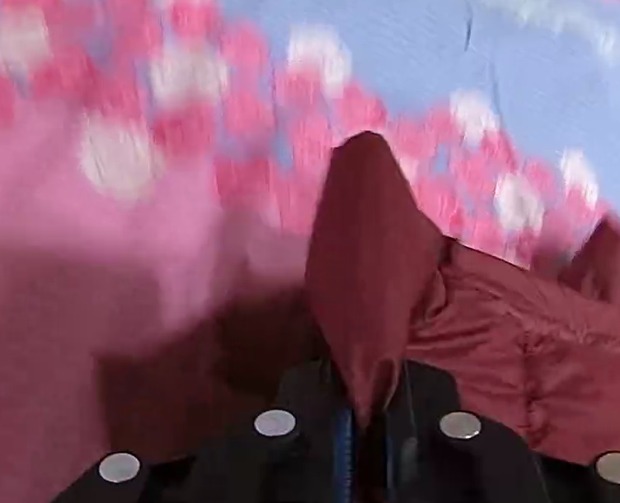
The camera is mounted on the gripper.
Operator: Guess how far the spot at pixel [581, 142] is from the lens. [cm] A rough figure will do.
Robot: 32 cm
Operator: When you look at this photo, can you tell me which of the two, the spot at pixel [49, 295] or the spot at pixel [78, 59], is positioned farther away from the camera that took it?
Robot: the spot at pixel [78, 59]
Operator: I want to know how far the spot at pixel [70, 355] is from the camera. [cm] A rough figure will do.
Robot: 15 cm
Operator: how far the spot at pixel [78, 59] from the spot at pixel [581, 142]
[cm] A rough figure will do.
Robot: 32 cm
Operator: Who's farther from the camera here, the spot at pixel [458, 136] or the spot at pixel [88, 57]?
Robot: the spot at pixel [458, 136]
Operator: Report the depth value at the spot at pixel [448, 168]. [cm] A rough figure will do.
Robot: 26 cm
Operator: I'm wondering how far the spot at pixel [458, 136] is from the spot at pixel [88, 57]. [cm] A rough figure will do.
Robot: 20 cm
